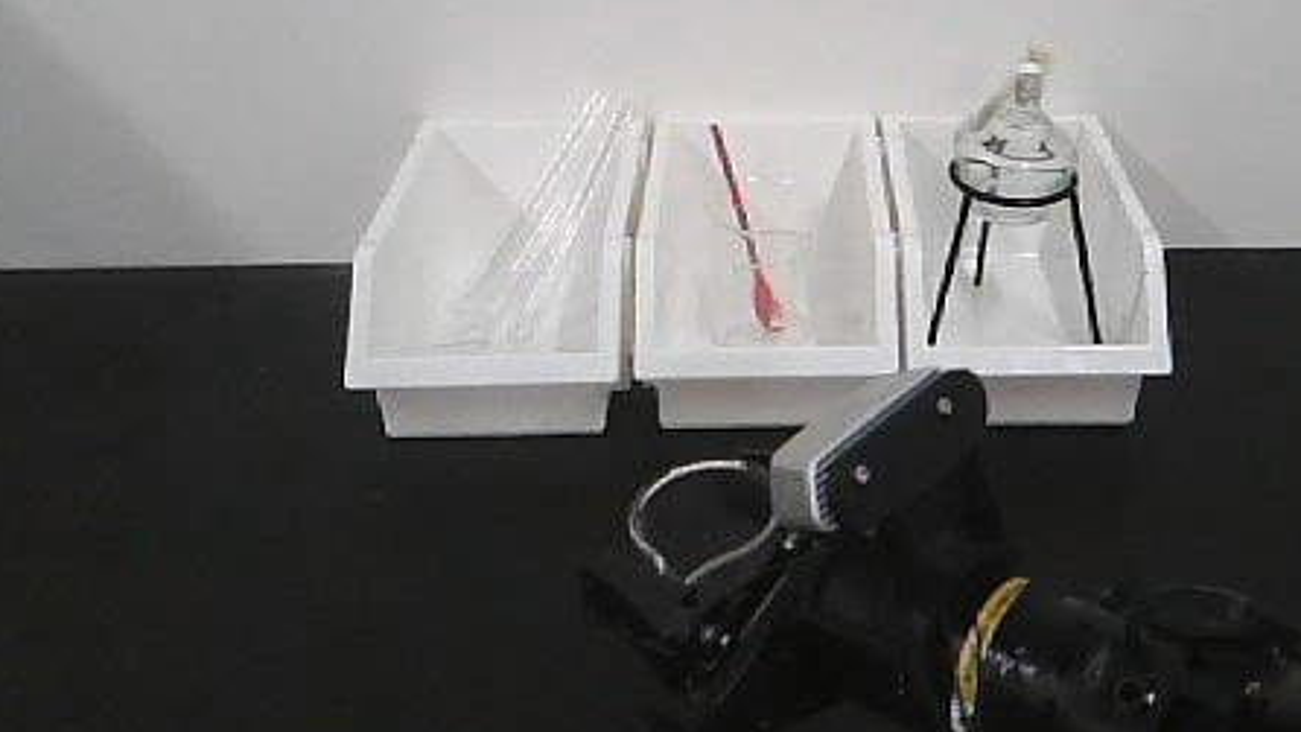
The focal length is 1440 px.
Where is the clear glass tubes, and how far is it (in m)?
(532, 307), 0.966 m
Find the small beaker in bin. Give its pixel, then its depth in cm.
(789, 261), 99.3 cm
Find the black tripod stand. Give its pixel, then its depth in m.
(1074, 185), 0.968 m
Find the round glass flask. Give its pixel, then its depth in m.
(1016, 161), 0.915 m
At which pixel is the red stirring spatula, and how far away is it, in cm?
(771, 313), 95.4 cm
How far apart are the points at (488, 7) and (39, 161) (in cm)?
34.5
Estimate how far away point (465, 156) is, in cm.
100.0
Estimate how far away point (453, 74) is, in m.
0.991
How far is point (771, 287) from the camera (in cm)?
96.6
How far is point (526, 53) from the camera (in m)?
0.987
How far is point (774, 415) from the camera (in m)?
0.861
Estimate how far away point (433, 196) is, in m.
0.990
